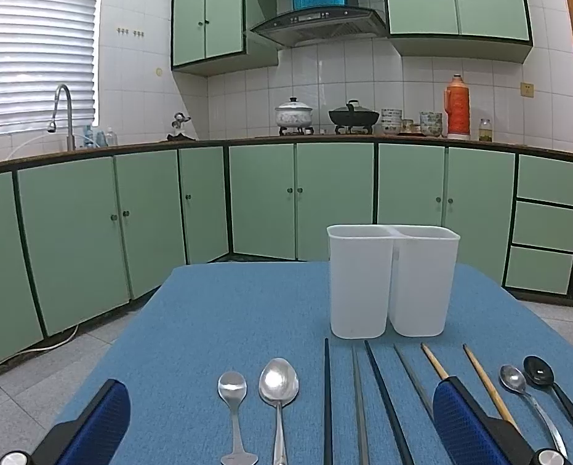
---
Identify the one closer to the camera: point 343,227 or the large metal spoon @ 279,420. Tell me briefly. The large metal spoon @ 279,420, by the look of it.
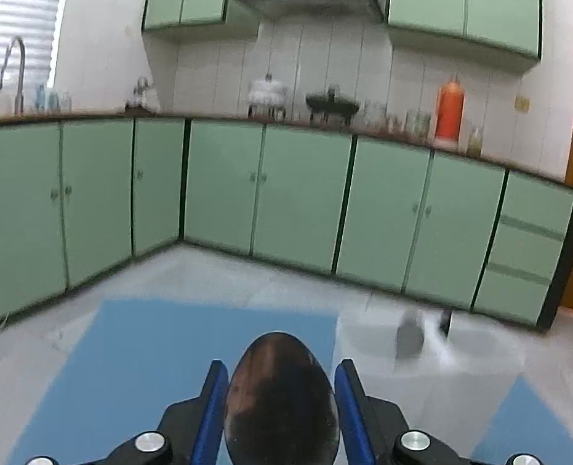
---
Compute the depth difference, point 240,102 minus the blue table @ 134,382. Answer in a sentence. It's 83.6 in deeper.
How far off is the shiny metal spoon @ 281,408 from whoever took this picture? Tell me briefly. Looks like 4.2 in.
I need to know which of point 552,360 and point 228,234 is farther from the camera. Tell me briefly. Probably point 228,234.
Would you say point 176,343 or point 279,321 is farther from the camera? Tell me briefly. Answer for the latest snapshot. Point 279,321, by depth.
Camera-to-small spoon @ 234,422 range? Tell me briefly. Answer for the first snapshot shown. Around 11.3 in.
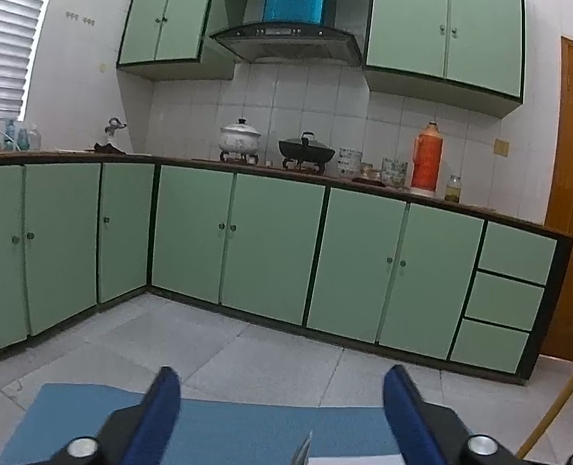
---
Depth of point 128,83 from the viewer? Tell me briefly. Close to 89.8 in.
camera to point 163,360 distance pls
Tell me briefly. 55.9 in, roughly.
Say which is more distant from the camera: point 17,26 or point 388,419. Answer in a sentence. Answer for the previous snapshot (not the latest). Point 17,26 lies farther out.
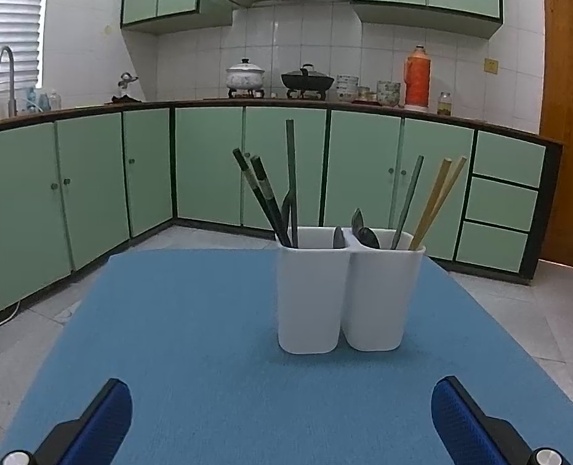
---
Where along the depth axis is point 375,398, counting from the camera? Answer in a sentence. It's about 12.9 in away.
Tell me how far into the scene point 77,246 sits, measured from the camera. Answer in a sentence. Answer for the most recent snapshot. It's about 61.4 in away.
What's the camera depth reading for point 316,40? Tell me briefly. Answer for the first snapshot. Close to 94.9 in.
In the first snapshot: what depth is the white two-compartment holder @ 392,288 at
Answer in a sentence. That's 16.7 in.
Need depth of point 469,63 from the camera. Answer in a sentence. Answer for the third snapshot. It's 59.9 in away.
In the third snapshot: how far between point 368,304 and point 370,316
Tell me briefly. Just about 2.5 in.
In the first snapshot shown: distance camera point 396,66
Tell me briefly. Roughly 88.4 in from the viewpoint.
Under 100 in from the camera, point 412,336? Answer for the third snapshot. Yes
